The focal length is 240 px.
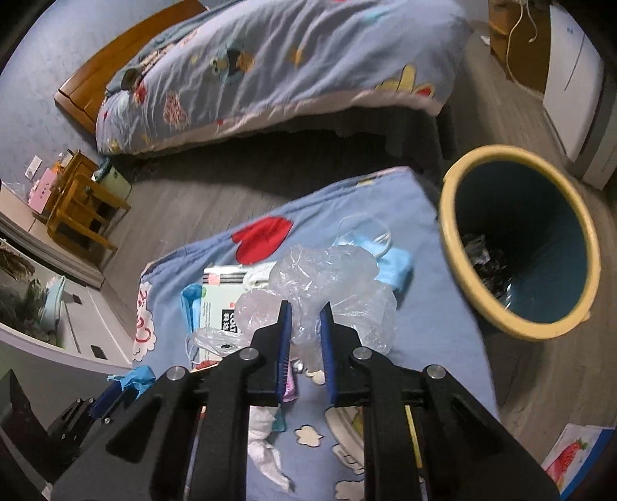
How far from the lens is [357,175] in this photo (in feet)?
2.017

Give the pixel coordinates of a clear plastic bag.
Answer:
[331,269]

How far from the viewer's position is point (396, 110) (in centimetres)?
35.8

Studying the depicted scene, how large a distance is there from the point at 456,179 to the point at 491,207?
0.144 meters

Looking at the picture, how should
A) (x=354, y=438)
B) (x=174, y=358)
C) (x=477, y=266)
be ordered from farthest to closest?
(x=477, y=266)
(x=174, y=358)
(x=354, y=438)

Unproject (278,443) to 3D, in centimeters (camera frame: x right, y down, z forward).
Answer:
(-3.0, 21.8, 20.4)

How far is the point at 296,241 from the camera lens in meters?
0.305

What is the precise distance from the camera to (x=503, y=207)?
0.287 meters

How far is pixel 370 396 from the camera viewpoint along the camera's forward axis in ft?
0.191

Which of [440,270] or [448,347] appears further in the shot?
[440,270]

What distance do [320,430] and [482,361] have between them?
0.602ft

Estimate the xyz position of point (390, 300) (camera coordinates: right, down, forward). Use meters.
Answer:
(0.053, 0.030, 0.140)

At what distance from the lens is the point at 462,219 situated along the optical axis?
324mm

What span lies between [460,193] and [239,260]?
0.309 metres

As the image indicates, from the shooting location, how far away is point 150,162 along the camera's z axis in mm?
1232

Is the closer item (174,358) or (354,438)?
(354,438)

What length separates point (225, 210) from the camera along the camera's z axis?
735 mm

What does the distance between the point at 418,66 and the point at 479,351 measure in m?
0.329
